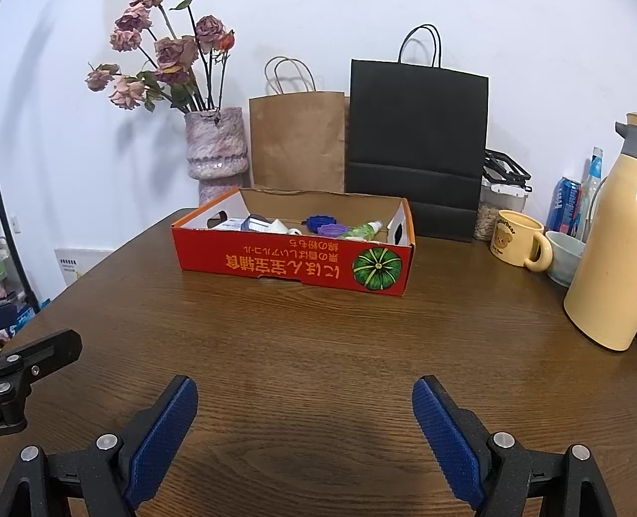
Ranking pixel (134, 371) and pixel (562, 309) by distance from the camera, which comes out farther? pixel (562, 309)
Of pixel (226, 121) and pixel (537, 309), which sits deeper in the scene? pixel (226, 121)
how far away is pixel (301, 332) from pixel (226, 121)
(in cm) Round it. 45
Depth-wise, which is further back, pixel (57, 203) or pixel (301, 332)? pixel (57, 203)
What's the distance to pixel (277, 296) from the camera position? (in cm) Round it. 37
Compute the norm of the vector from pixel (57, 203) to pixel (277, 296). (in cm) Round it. 107
